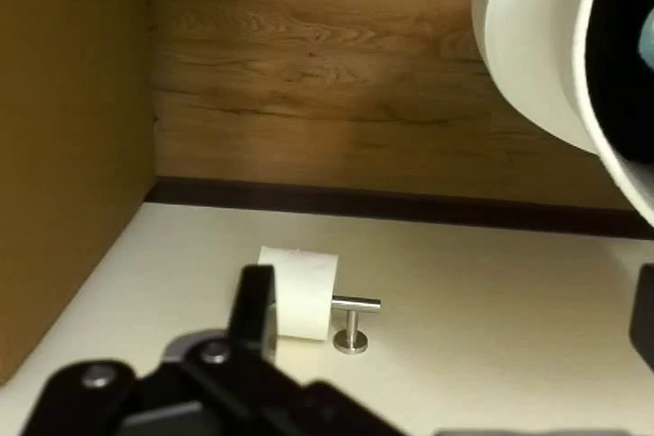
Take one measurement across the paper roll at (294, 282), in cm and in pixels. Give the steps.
True span ≈ 11.7 cm
Edge pixels: (288, 337), (299, 250)
Span in pixels = √((299 - 288)² + (337 - 250)²) = 88 px
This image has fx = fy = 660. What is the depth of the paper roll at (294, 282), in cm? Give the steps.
Distance = focal length · true span / span in pixels = 660 · 11.7 / 88 = 87.7 cm
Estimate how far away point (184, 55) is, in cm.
126.9
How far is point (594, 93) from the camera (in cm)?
59.6
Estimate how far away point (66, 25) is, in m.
0.857
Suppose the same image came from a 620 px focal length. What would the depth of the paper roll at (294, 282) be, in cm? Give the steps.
Distance = focal length · true span / span in pixels = 620 · 11.7 / 88 = 82.4 cm
